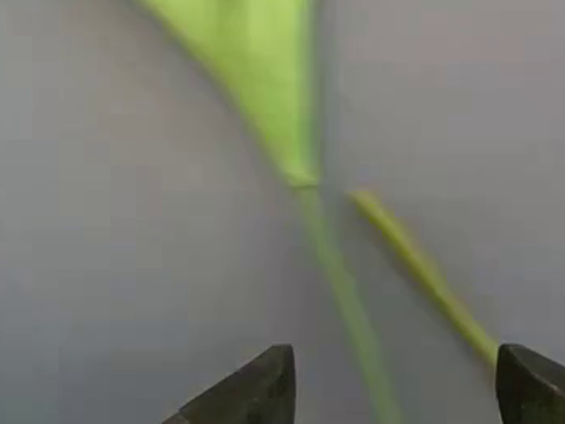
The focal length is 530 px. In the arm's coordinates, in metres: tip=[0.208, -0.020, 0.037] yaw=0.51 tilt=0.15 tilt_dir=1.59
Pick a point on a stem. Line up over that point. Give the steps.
Stem: at (352, 334)
Where the gripper would land: (372, 311)
Gap right in the picture ≈ -0.006 m
Gap up in the picture ≈ -0.007 m
Picture right, in the arm's axes = (cos(yaw), sin(yaw)) = (cos(0.51), sin(0.51)) = (0.873, 0.488)
Picture up, in the arm's axes = (-sin(yaw), cos(yaw)) = (-0.488, 0.873)
Move = gap right · picture right + gap up · picture up = -0.006 · (0.873, 0.488) + (-0.007) · (-0.488, 0.873) = (-0.002, -0.009) m
New position = tip + move = (0.208, -0.020) + (-0.002, -0.009) = (0.206, -0.029) m
Length of the move = √((-0.002)² + (-0.009)²) = 0.009 m
Lined up already (within 0.02 m)? 0.009 < 0.02, so yes
